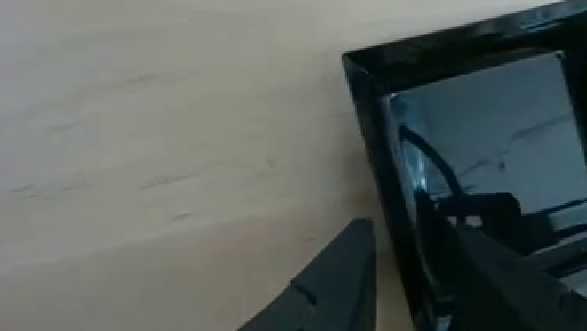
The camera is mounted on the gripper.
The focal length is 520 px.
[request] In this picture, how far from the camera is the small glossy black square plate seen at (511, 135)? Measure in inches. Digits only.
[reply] 4.3
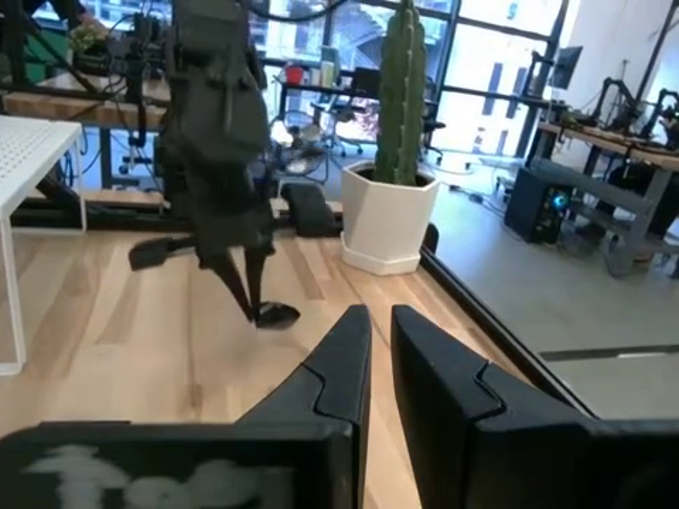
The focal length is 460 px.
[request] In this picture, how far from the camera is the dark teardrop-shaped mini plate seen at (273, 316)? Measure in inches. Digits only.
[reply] 19.9
